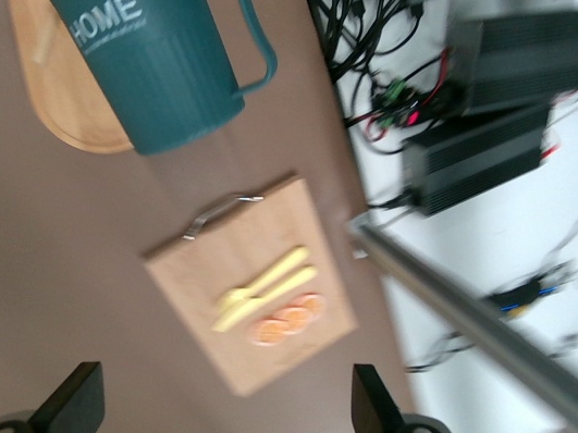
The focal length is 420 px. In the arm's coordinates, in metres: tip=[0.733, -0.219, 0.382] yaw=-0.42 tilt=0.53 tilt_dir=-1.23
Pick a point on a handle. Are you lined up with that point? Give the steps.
Handle: pixel (214, 212)
Where the gripper would land: (119, 149)
Error right in the picture ~ 0.111 m
Error up in the picture ~ -0.103 m
Picture right, in the arm's axes = (cos(yaw), sin(yaw)) = (cos(-0.42), sin(-0.42)) = (0.913, -0.408)
Picture up, in the arm's axes = (-sin(yaw), cos(yaw)) = (0.408, 0.913)
Move = error right * picture right + error up * picture up = 0.111 * (0.913, -0.408) + (-0.103) * (0.408, 0.913) = (0.059, -0.139) m
Goal = tip + move = (0.733, -0.219) + (0.059, -0.139) = (0.792, -0.358) m
Distance to move = sqrt(0.059**2 + (-0.139)**2) = 0.151 m
Lined up (within 0.02 m)? 0.151 >= 0.02, so no
